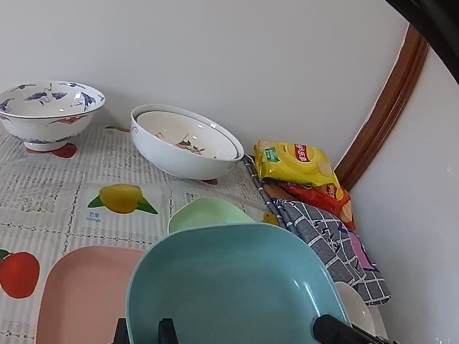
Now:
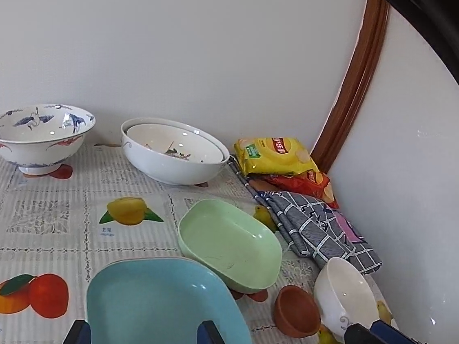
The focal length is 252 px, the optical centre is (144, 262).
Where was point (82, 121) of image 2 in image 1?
[93, 101]
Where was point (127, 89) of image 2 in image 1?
[146, 74]
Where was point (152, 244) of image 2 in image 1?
[139, 236]
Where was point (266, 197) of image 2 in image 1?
[278, 205]
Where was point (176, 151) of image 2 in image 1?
[189, 144]
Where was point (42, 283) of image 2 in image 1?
[16, 261]
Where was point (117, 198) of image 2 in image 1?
[114, 183]
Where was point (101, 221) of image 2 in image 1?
[90, 205]
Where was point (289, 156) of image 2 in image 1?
[310, 166]
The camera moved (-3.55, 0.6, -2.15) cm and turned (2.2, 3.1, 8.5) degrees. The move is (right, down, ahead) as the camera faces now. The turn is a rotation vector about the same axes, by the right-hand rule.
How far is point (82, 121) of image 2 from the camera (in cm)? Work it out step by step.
In image 1: (93, 101)
Lens distortion: too large to triangulate
Estimated depth ~ 37.7 cm
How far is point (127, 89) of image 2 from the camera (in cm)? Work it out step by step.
In image 1: (146, 74)
Lens distortion: too large to triangulate
Estimated depth ~ 40.8 cm
